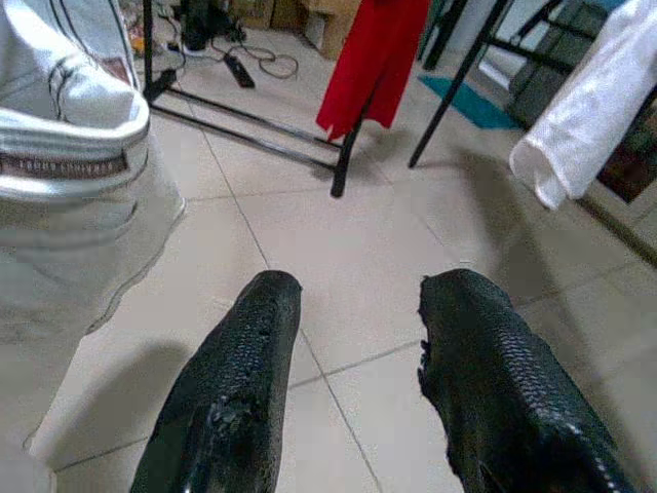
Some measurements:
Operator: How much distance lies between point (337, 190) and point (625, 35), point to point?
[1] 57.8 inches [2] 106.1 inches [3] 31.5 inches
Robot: 3
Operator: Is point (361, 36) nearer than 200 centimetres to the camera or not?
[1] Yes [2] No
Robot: 1
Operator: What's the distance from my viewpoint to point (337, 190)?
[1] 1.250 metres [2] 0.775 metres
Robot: 1
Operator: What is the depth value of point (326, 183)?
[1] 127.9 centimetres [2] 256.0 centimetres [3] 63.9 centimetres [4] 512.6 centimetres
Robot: 1
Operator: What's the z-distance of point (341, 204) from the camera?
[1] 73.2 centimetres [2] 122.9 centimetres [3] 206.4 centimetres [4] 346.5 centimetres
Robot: 2
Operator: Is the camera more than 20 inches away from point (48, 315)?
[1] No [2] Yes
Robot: 1
